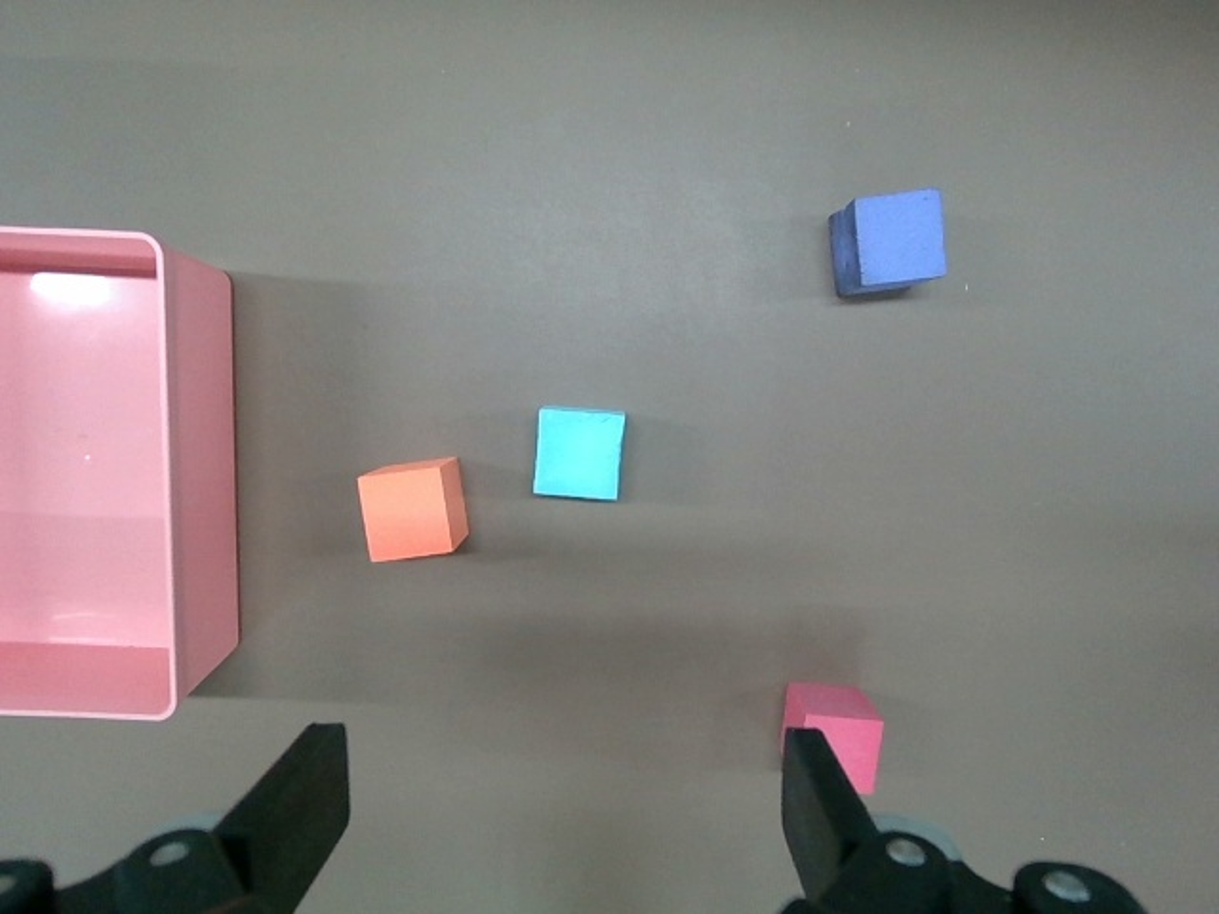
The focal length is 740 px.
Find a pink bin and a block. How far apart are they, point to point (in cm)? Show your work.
Pink bin: at (117, 324), depth ≈ 56.0 cm
Block: at (412, 503), depth ≈ 51.5 cm
Gap in the image plane ≈ 27.5 cm
Depth gap = 56.0 − 51.5 = 4.5 cm
Straight-line distance = √(gap in the image plane² + depth gap²) = √(27.5² + 4.5²) = 27.9 cm
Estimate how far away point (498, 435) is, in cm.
57.3
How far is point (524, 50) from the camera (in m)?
0.539
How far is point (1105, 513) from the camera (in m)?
0.580
